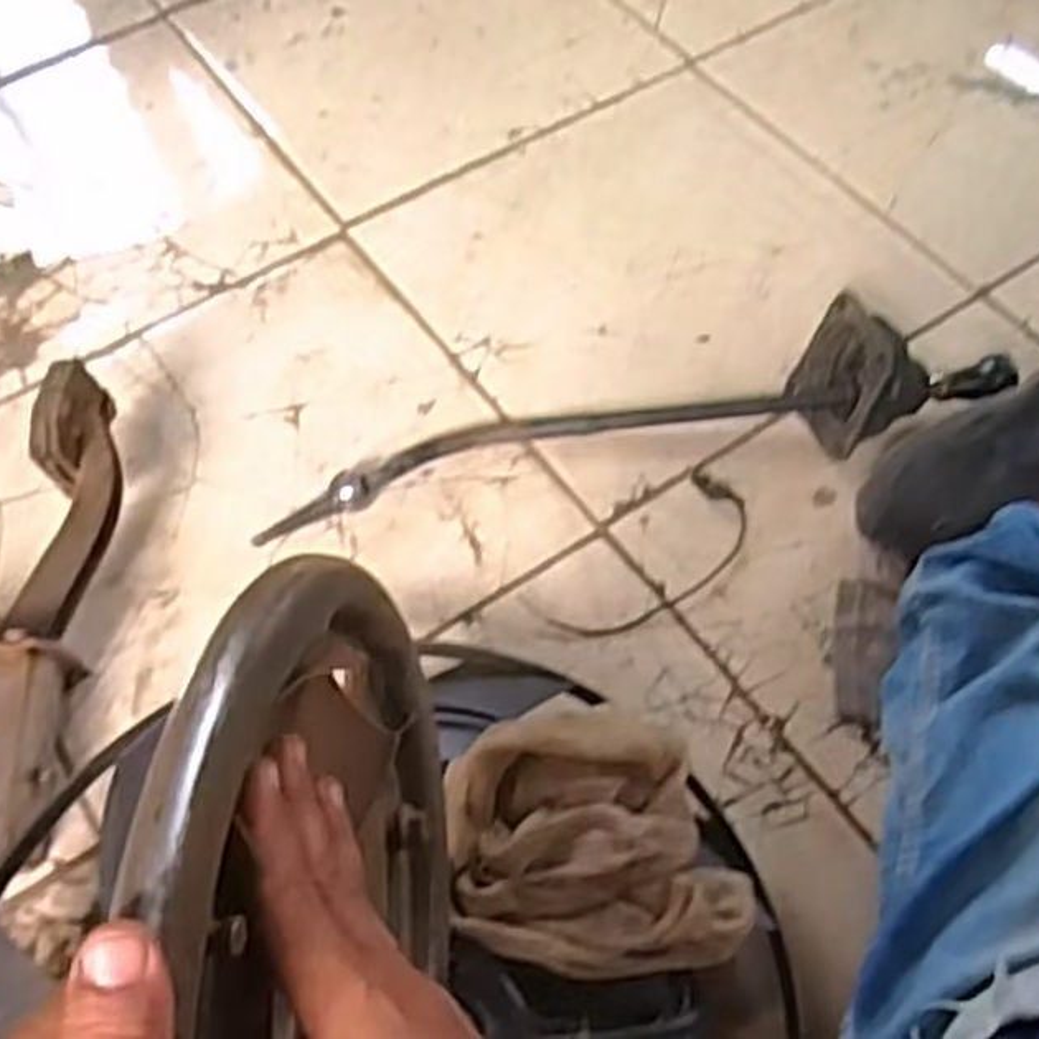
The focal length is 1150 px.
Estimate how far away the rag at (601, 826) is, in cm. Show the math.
Endpoints: (453, 884), (753, 886)
Physical size ≈ 17.1 cm
Apparent size = √((753 − 453)² + (886 − 884)²) = 300 px
Depth = focal length × physical size ÷ apparent size = 1150 × 17.1 ÷ 300 = 65.5 cm
